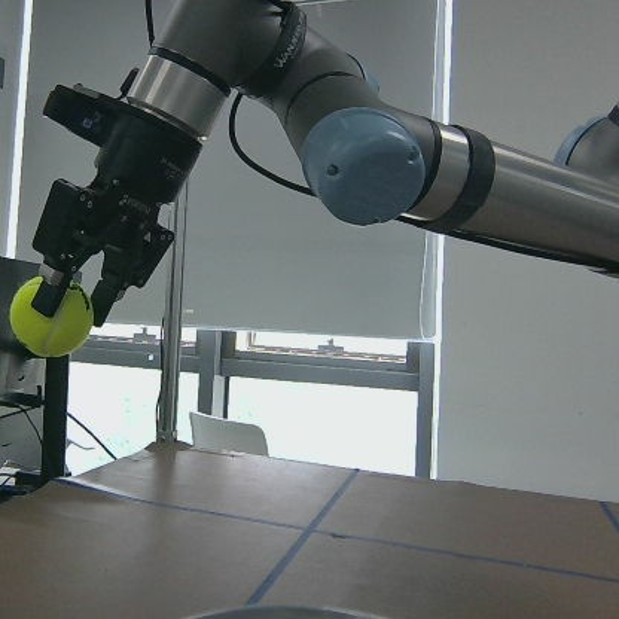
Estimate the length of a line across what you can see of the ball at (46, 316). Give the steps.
Real span ≈ 6.6 cm
Edges: (9, 316), (92, 316)
Apparent span = 92 - 9 = 83 px
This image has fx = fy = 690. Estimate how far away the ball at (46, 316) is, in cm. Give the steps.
Depth = focal length · real span / apparent span = 690 · 6.6 / 83 = 54.9 cm
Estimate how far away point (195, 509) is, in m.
0.958
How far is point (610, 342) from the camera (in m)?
2.159
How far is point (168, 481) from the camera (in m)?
1.093
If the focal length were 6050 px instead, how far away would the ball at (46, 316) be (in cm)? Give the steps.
Depth = focal length · real span / apparent span = 6050 · 6.6 / 83 = 481.1 cm
